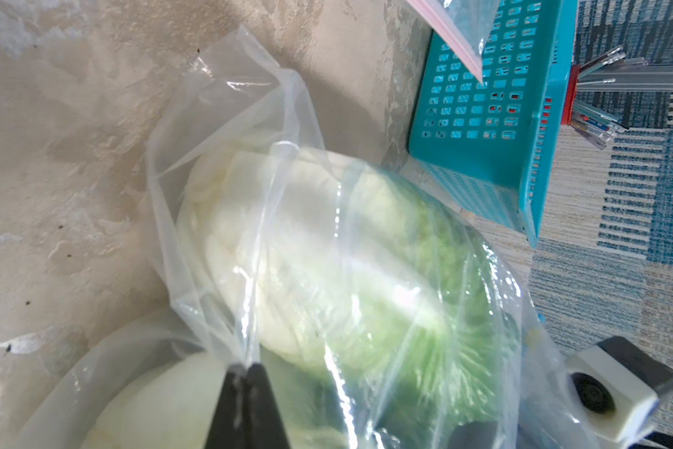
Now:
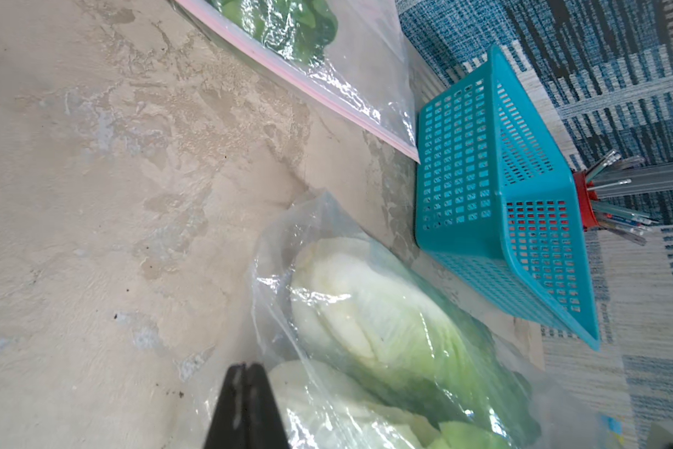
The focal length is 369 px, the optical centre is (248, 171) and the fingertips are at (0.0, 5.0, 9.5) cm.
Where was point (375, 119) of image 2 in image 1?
[442, 2]
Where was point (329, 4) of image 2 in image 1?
out of view
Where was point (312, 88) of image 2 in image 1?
out of view
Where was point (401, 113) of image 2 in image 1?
out of view
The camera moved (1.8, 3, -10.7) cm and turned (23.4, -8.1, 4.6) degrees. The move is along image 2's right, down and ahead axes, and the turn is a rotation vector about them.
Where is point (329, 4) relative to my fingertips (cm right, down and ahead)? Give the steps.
In image 1: out of view, so can't triangulate
Depth ≈ 26.0 cm
Right of the camera ≈ 5.8 cm
Down from the camera ≈ -11.0 cm
Offset = (right, down, depth) − fingertips = (5.8, -11.0, 26.0) − (0.0, 5.0, 9.5) = (5.8, -16.0, 16.5) cm
Between the fingers? no
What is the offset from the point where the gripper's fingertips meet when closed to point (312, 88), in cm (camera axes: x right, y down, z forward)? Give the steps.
In image 1: out of view, so can't triangulate
Depth ≈ 25.5 cm
Right of the camera ≈ 4.5 cm
Down from the camera ≈ -5.4 cm
Offset = (right, down, depth) − fingertips = (4.5, -5.4, 25.5) − (0.0, 5.0, 9.5) = (4.5, -10.4, 16.0) cm
Between the fingers? no
